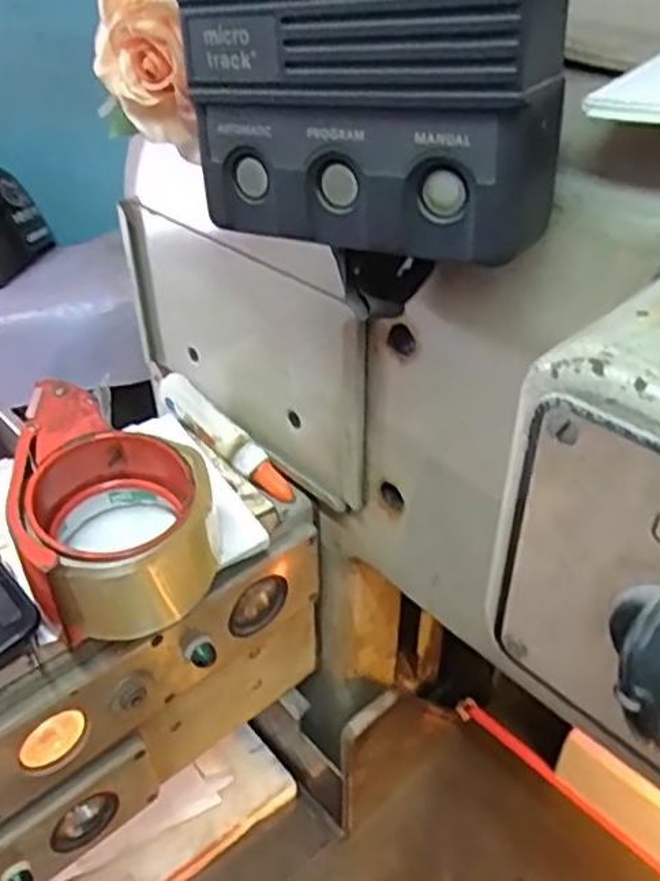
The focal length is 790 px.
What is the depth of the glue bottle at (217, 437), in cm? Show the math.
Edges: (159, 381), (294, 501)
Physical span ≈ 10.9 cm
Apparent span = √((294 - 159)² + (501 - 381)²) = 181 px
Distance from the camera = focal length · physical span / apparent span = 790 · 10.9 / 181 = 47.6 cm
